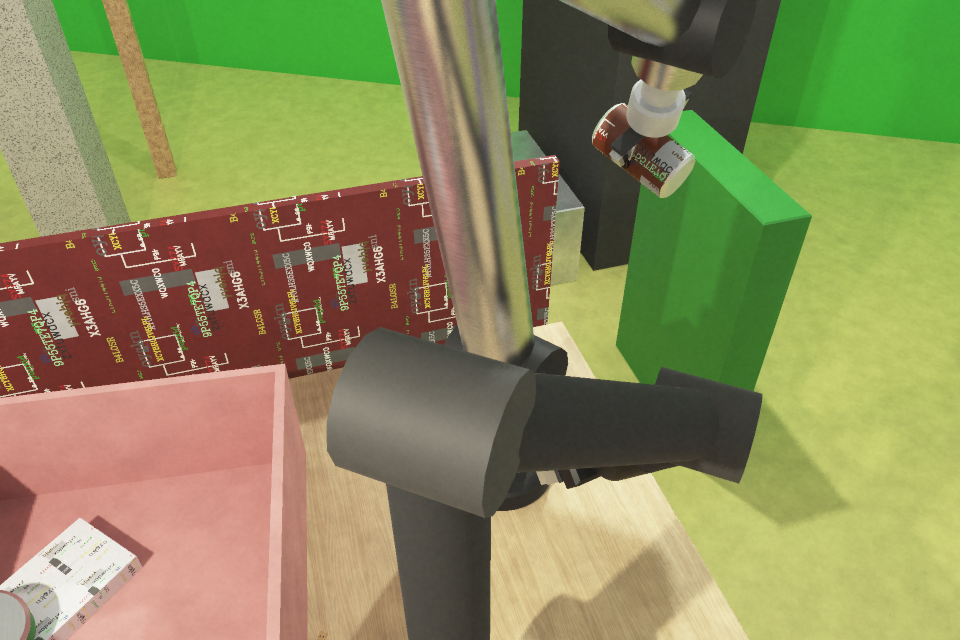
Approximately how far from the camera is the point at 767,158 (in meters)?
3.511

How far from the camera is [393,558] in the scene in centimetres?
92.7

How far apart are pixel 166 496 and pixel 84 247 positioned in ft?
1.124

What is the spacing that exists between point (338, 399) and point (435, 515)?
3.42 inches

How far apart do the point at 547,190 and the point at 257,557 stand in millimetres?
658

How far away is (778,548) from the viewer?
2001 millimetres

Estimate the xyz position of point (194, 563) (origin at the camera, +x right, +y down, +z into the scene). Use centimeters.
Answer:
(-34.0, 29.0, 91.9)

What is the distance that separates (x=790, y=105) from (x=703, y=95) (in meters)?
1.409

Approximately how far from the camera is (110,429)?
0.940m

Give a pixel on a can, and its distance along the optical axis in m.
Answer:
(650, 154), 0.955 m

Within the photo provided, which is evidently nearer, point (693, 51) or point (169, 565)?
point (693, 51)

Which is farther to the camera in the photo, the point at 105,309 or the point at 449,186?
the point at 105,309

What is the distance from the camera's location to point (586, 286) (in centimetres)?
281.6

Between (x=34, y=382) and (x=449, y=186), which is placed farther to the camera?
(x=34, y=382)

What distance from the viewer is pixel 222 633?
2.801 ft

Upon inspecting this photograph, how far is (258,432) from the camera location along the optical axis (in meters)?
0.988

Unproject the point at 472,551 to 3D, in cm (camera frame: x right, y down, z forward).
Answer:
(-0.4, 13.6, 45.4)

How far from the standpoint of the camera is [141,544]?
3.078 ft
